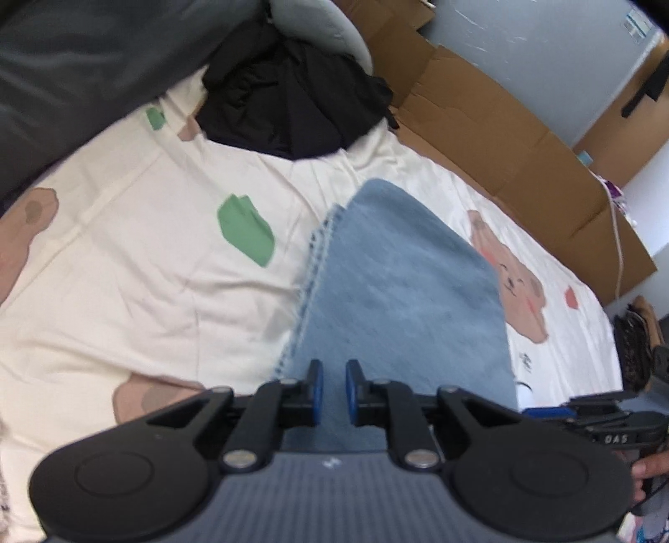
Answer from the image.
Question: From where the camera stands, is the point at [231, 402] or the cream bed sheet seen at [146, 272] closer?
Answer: The point at [231, 402].

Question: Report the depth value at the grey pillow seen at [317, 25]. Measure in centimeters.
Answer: 33.9 cm.

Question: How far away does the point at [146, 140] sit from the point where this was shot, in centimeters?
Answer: 29.1 cm.

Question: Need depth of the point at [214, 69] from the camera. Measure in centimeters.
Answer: 31.5 cm.

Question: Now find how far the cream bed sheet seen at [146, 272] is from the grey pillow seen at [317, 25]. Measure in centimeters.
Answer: 41.4 cm.

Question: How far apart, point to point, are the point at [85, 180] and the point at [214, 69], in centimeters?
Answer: 21.6 cm.

